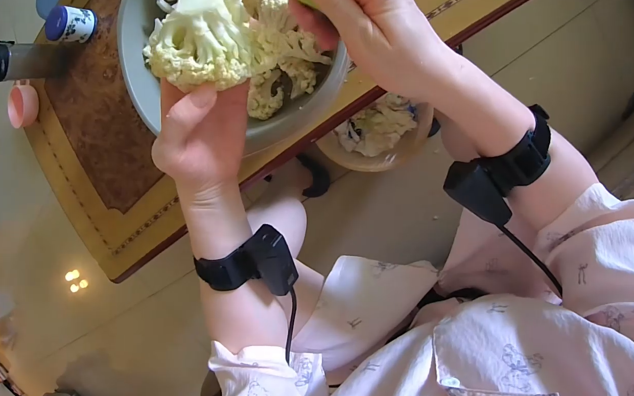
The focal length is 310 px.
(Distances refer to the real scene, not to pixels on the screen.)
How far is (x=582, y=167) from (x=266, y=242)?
0.29 metres

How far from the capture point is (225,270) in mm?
277

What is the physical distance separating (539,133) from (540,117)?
20mm

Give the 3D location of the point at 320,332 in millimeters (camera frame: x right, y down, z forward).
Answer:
(4, 177, 386)

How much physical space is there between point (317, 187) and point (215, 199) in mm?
538

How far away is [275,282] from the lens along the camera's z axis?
287 mm

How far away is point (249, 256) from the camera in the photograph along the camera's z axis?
0.901ft

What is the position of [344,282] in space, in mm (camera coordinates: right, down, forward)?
(39, 122, 441)

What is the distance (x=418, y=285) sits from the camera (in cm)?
42.8

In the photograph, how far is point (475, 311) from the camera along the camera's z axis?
26.0 centimetres

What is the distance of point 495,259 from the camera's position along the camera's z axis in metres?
0.35

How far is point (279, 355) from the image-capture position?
324mm

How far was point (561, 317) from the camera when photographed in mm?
178

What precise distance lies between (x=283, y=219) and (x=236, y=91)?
12.11 inches

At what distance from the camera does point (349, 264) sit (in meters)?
0.46

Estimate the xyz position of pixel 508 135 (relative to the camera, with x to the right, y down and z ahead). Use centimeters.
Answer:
(14.4, -4.4, 20.0)
